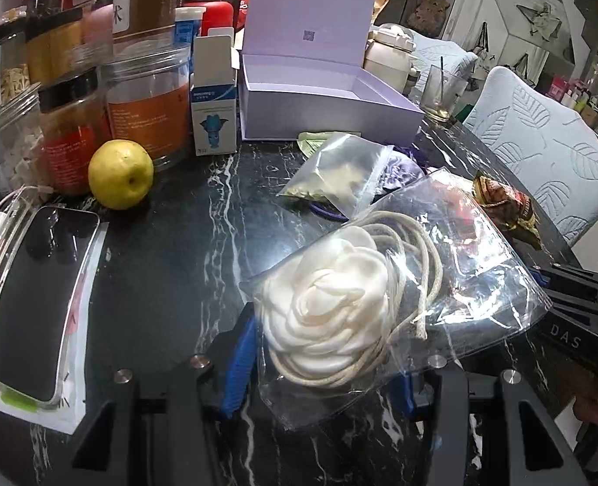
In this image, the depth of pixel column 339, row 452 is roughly 4.1in.
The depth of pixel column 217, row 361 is 3.3in.
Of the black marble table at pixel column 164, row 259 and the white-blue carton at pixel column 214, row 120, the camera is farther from the white-blue carton.
